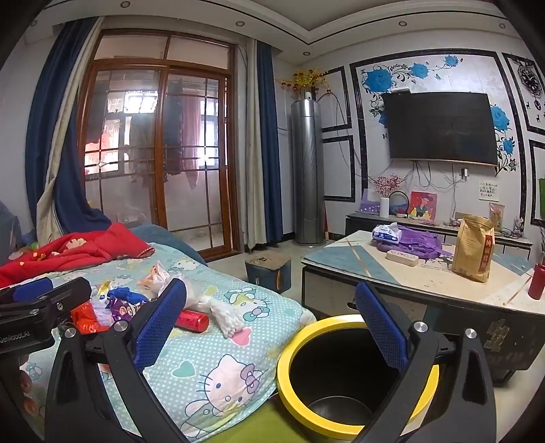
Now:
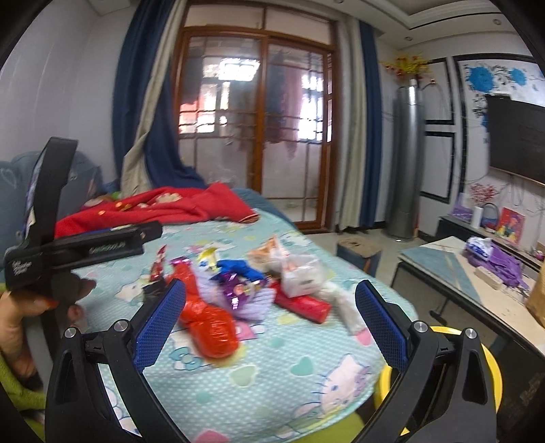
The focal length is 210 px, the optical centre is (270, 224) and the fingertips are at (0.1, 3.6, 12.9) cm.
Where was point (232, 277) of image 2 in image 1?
[115, 301]
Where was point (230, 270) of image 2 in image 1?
[113, 295]
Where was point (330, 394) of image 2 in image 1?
[216, 392]
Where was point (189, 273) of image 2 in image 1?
[87, 304]
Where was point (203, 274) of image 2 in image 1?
[102, 305]
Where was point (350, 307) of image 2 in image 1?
[220, 314]
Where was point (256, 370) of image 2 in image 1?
[147, 376]
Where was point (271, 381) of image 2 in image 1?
[159, 384]
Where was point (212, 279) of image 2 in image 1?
[107, 308]
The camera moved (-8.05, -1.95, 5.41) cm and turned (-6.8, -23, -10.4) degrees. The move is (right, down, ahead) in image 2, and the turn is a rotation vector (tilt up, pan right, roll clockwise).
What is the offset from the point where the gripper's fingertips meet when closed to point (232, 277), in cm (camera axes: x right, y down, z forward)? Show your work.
Match in image 1: (115, 301)
Lens distortion: too large to triangulate
Depth by eye ≈ 24.7 cm
Right of the camera ≈ -4.6 cm
Down from the camera ≈ 6.4 cm
From the fingertips = (right, down, depth) − fingertips = (-4.6, 6.4, 24.7) − (0.1, 3.6, 12.9) = (-4.7, 2.8, 11.8) cm
Would closing now pinch that exact spot? no
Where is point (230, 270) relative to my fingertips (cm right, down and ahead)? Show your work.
Match in image 1: (113, 295)
Lens distortion: too large to triangulate
Depth by eye ≈ 26.7 cm
Right of the camera ≈ -5.3 cm
Down from the camera ≈ 6.0 cm
From the fingertips = (right, down, depth) − fingertips = (-5.3, 6.0, 26.7) − (0.1, 3.6, 12.9) = (-5.4, 2.4, 13.8) cm
Would closing now pinch that exact spot? no
